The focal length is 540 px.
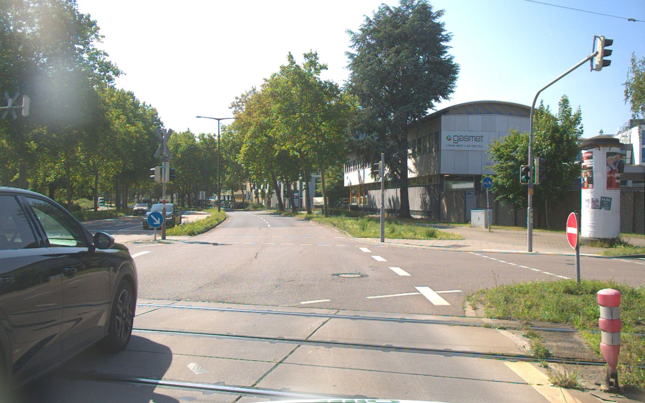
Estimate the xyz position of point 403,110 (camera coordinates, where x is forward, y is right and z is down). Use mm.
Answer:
(43086, 6059, -6652)

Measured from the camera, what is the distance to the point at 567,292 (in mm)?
9042

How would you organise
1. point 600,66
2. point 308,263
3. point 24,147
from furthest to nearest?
1. point 24,147
2. point 600,66
3. point 308,263

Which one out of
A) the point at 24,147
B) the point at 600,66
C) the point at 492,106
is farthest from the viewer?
the point at 492,106

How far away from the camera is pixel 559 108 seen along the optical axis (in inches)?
1314

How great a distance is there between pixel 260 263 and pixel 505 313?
6.70m

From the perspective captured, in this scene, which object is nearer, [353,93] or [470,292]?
[470,292]

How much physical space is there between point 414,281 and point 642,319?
406 cm

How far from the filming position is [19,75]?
114 feet

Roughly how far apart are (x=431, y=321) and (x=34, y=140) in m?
42.5

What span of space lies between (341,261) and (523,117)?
37067mm

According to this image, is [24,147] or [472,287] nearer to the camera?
[472,287]

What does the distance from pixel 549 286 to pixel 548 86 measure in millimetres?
10185

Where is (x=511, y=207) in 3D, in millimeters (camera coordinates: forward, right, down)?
(35266, 11943, 535)

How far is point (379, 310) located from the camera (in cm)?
782

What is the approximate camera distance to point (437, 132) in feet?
151

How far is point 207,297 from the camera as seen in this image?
872 cm

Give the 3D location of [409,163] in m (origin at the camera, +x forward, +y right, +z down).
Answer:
(53.44, 8.00, -3.25)

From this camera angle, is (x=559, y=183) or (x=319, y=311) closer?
(x=319, y=311)

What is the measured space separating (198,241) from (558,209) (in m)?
24.6

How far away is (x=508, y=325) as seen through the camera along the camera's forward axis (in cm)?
695

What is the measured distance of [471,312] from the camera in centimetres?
774

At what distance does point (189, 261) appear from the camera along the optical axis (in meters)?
13.3
